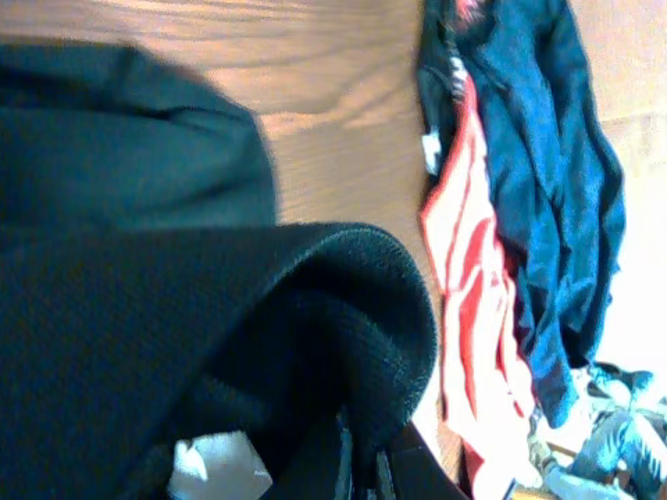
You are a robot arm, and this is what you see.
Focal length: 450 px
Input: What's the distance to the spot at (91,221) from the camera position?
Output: The camera is 0.189 metres from the spot at (91,221).
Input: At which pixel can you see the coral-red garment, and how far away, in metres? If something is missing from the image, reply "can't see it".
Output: (473,290), 0.449 metres
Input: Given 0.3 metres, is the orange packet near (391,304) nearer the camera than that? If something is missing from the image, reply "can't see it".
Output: can't see it
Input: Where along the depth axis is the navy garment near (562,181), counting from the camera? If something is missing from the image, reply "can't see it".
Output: The camera is 0.509 metres from the navy garment near (562,181).
